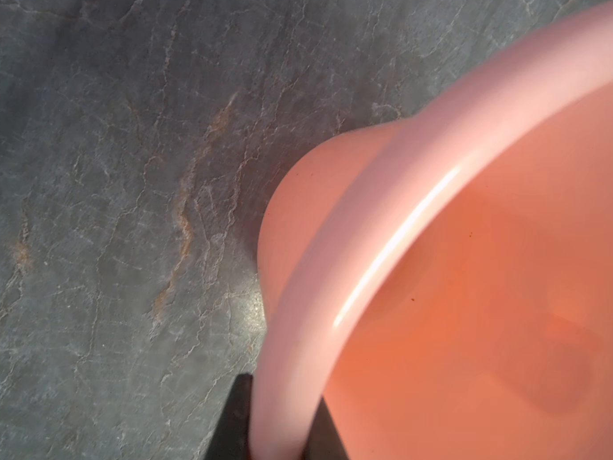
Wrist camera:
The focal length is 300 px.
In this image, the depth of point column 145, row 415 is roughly 9.7 inches.
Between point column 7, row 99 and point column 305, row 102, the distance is 7.8 inches.
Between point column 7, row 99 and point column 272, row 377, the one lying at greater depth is point column 7, row 99.
